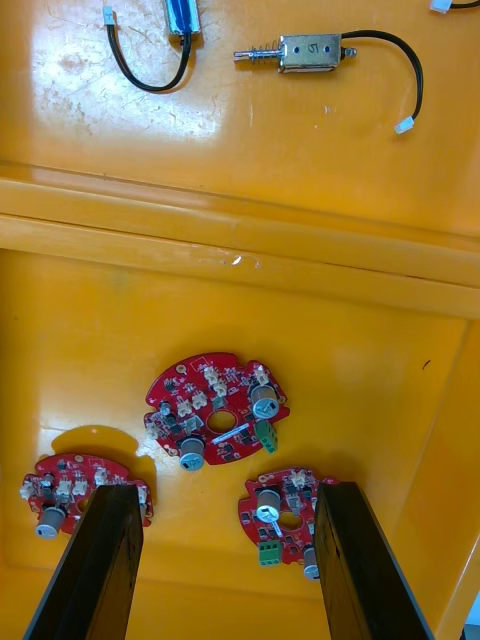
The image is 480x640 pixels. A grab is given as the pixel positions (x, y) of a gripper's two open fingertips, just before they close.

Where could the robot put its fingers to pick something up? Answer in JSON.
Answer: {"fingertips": [[284, 96], [286, 20]]}

